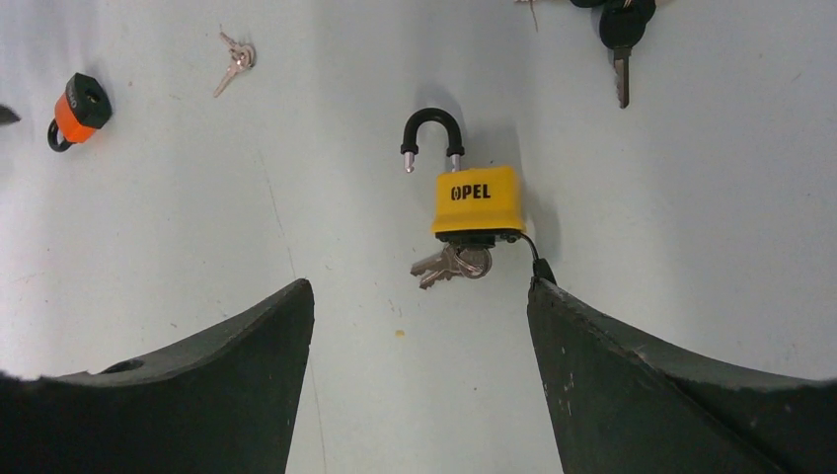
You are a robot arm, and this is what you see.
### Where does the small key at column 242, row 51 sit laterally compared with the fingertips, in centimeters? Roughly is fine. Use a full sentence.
Measured left/right from the fingertips, the small key at column 242, row 51 sits 13 centimeters to the left.

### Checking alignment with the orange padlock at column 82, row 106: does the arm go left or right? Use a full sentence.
The side of the gripper that the orange padlock at column 82, row 106 is on is the left.

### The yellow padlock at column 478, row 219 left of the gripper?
No

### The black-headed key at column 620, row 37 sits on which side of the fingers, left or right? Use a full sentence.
Relative to the end effector, the black-headed key at column 620, row 37 falls on the right.

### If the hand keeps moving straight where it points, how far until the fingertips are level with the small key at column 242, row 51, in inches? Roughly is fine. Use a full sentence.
The small key at column 242, row 51 lies ahead of the gripper tips, along the gripper axis, by 9 inches.

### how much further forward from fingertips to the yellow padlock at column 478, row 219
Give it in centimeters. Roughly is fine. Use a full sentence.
Only counting the approach direction, the yellow padlock at column 478, row 219 is forward of the fingertip plane by 6 centimeters.

